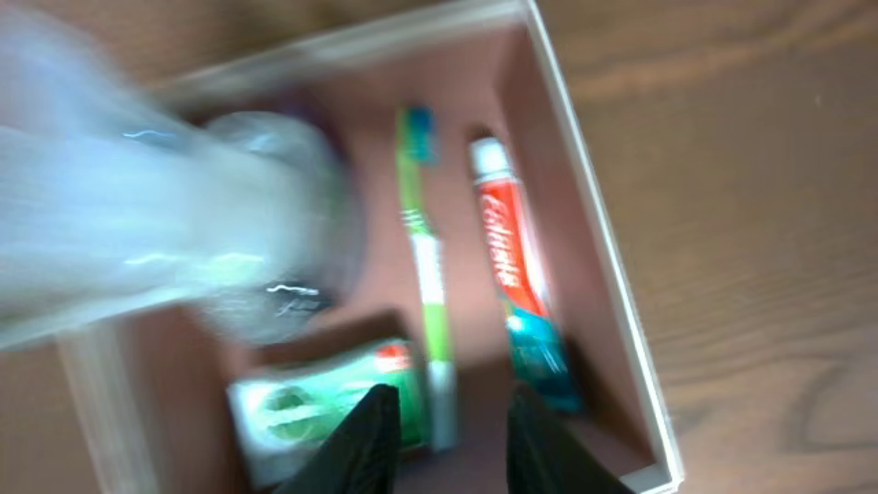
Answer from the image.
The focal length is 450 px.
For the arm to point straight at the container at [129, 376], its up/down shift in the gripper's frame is 4.3 cm down.
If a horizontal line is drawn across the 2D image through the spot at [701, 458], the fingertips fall above it.
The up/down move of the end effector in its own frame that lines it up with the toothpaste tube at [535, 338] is 8.3 cm down.
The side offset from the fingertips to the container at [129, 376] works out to 11.5 cm to the left.
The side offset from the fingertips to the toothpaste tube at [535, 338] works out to 5.2 cm to the right.
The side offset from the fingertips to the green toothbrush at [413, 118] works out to 1.7 cm to the left.
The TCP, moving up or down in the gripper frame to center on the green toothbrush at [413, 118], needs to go 2.6 cm up.
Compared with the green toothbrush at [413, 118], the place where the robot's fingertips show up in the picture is lower.
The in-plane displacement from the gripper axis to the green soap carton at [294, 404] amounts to 7.4 cm to the left and 9.6 cm down.
